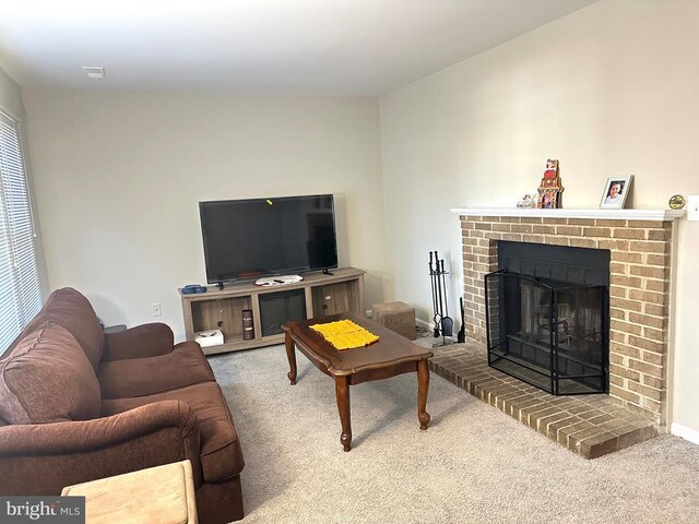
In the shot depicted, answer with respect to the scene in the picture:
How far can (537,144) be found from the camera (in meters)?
3.45

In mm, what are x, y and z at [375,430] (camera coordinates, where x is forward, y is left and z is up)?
(2973, -152, -999)

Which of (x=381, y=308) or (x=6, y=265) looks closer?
(x=6, y=265)

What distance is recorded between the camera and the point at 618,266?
2.84m

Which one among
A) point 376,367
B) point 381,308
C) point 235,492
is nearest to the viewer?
point 235,492

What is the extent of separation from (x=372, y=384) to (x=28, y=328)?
2.19 m

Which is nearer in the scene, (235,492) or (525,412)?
(235,492)

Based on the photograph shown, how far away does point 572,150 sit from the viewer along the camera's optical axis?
125 inches

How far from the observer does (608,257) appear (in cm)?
295

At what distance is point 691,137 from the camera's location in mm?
2506

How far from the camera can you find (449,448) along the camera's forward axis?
273 centimetres

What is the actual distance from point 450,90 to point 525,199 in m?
1.31

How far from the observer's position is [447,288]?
464 cm

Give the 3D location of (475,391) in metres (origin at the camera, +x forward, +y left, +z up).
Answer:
(3.33, -0.84, -0.86)

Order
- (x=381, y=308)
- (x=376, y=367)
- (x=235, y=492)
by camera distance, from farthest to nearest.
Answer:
1. (x=381, y=308)
2. (x=376, y=367)
3. (x=235, y=492)

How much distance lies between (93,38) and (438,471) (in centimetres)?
315

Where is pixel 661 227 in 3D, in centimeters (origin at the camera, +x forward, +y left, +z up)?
(259, -161, 18)

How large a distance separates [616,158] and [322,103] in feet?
10.3

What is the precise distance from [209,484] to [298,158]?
3.66 meters

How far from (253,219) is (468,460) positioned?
3029 mm

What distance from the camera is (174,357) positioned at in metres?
3.29

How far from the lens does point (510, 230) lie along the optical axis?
3.61 m

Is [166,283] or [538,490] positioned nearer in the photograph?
[538,490]
